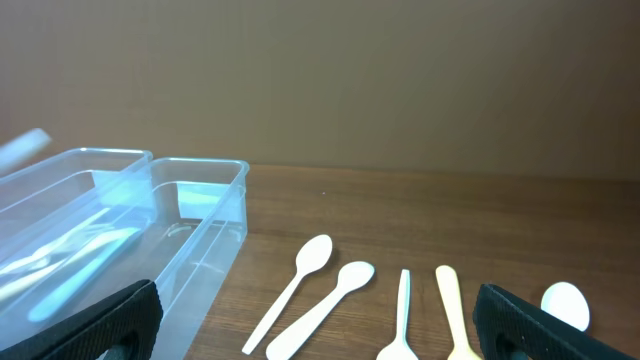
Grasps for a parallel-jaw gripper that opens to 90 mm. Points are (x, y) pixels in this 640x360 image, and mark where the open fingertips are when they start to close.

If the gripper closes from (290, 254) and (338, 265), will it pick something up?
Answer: Yes

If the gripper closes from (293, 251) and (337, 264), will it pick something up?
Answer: Yes

